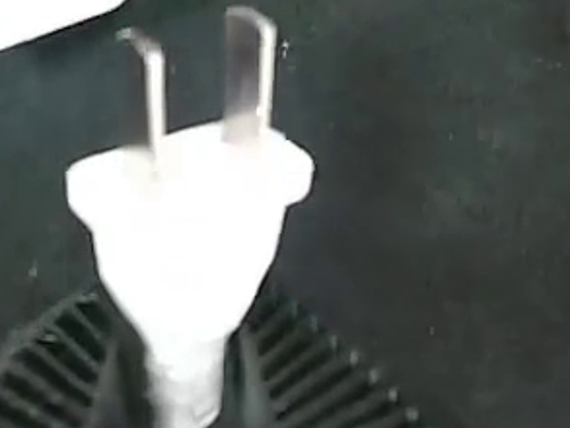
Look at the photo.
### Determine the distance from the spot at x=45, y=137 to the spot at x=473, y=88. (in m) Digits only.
0.067

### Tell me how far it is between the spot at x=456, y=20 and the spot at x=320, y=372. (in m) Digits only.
0.058

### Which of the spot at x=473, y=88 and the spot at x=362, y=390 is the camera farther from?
spot at x=473, y=88

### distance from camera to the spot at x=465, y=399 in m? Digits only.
0.165

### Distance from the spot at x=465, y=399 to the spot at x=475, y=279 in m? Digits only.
0.026

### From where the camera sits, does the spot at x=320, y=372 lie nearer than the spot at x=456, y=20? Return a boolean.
true

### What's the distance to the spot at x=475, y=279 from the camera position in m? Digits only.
0.153

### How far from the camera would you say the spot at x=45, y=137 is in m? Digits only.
0.137

